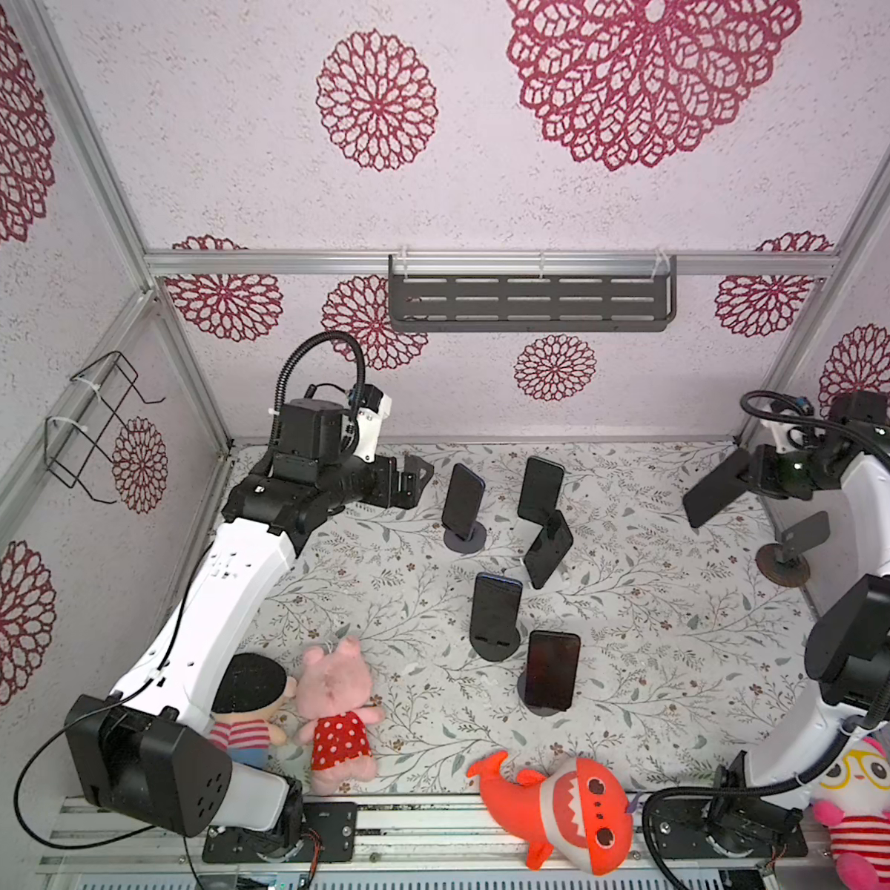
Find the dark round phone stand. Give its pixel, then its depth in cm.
(544, 711), 84.6 cm
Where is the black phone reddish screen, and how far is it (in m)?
(552, 662), 0.790 m
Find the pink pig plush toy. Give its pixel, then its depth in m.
(334, 680), 0.817 m
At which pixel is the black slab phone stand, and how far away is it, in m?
(492, 636), 0.889 m
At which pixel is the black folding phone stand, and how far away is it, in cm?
(541, 557), 110.4 cm
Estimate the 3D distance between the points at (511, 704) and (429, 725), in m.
0.132
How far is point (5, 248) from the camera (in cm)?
67.7
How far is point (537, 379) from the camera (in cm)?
117.3
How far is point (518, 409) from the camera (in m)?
1.237
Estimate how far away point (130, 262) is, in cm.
92.1
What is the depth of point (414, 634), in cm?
94.4
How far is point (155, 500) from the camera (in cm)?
102.1
